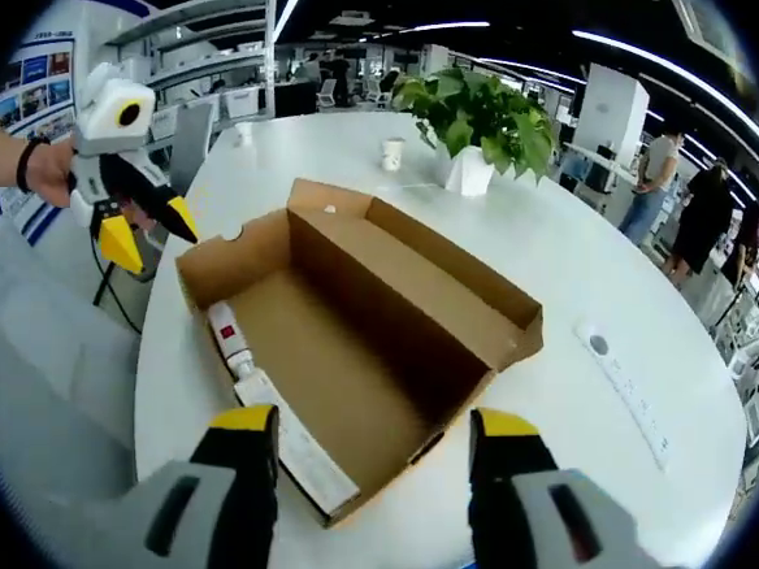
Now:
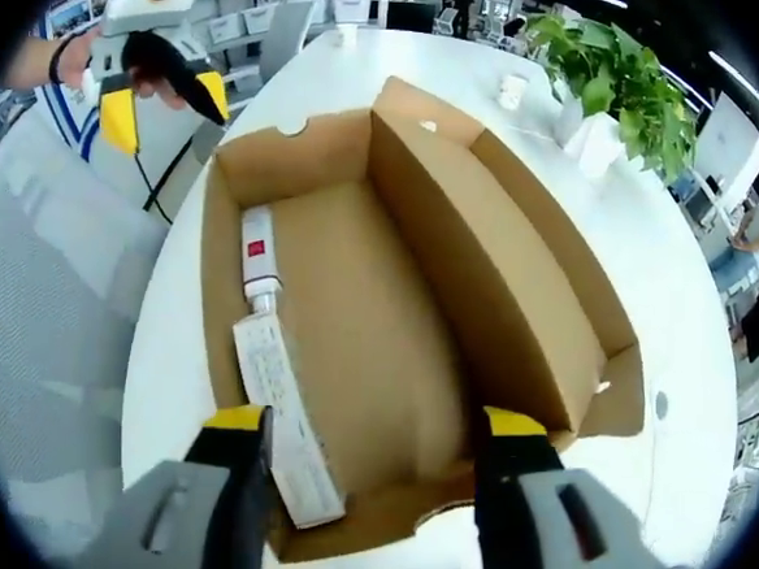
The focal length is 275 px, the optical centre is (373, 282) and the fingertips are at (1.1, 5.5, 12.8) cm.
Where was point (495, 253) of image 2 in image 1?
[408, 293]
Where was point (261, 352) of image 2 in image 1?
[261, 396]
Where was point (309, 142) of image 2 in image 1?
[247, 243]
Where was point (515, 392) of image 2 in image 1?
[447, 372]
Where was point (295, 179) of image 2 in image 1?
[242, 276]
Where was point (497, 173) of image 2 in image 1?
[392, 231]
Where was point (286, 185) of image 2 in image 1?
[235, 281]
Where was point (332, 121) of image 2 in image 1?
[260, 223]
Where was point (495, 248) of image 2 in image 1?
[407, 290]
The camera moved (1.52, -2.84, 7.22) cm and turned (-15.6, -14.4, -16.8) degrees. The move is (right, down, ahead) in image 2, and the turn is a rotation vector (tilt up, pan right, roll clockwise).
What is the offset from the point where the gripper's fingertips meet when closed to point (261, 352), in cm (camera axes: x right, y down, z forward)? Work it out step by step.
Match in image 1: (261, 396)
Lens distortion: too large to triangulate
Depth ≈ 13.5 cm
Right of the camera ≈ -6.0 cm
Down from the camera ≈ 3.8 cm
From the fingertips = (right, down, depth) − fingertips = (-6.0, 3.8, 13.5) − (1.1, 5.5, 12.8) = (-7.1, -1.7, 0.7) cm
If I closed now, would that point be between the fingertips? no
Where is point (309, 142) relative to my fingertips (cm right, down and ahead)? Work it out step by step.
Match in image 1: (247, 243)
Lens distortion: too large to triangulate
Depth ≈ 22.4 cm
Right of the camera ≈ -5.8 cm
Down from the camera ≈ -12.9 cm
From the fingertips = (right, down, depth) − fingertips = (-5.8, -12.9, 22.4) − (1.1, 5.5, 12.8) = (-6.9, -18.4, 9.6) cm
If I closed now, would that point be between the fingertips? no
